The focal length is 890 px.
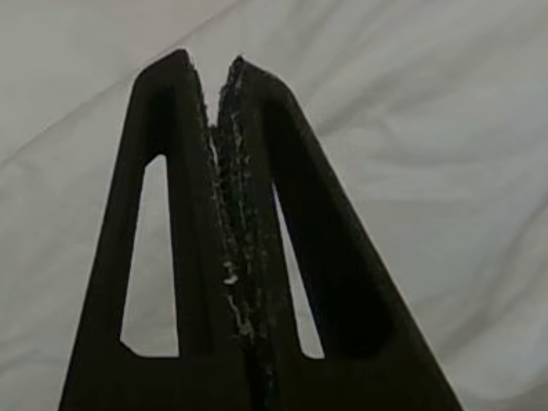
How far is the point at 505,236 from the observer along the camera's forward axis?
27.7 centimetres

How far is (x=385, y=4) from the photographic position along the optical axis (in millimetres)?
273

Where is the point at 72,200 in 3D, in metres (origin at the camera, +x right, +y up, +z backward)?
(-0.061, 0.001, -0.266)

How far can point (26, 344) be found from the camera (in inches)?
10.57

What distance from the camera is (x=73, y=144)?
0.269m

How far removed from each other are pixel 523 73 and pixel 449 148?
0.107ft

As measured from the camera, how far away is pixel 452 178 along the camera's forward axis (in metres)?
0.274

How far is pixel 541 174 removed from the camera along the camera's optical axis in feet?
0.911

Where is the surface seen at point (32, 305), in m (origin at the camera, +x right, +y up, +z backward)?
(-0.074, -0.030, -0.267)

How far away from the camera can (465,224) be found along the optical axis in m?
0.275

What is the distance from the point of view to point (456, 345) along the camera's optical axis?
0.960 feet

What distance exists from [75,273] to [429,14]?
13.2 cm

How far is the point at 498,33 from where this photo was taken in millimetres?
278

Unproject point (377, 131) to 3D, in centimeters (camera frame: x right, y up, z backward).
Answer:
(2.9, 2.2, -27.1)
